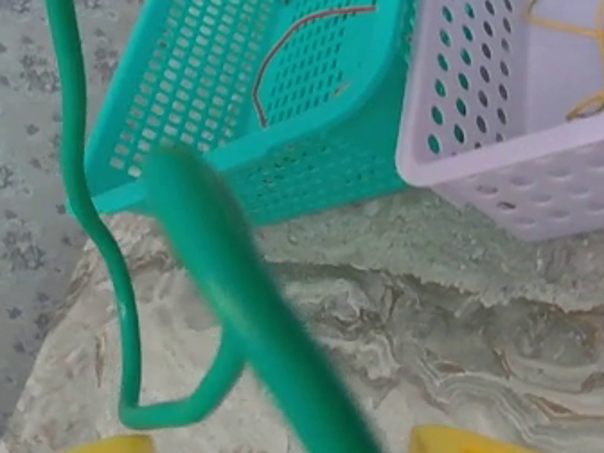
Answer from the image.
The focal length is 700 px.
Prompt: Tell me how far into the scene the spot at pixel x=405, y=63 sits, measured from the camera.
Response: 294 mm

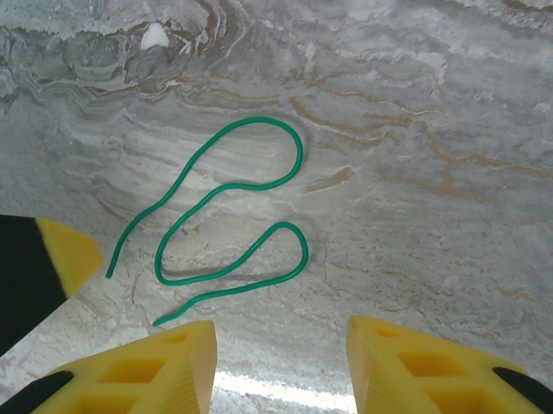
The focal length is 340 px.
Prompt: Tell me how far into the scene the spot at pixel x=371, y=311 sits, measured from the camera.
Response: 153 mm

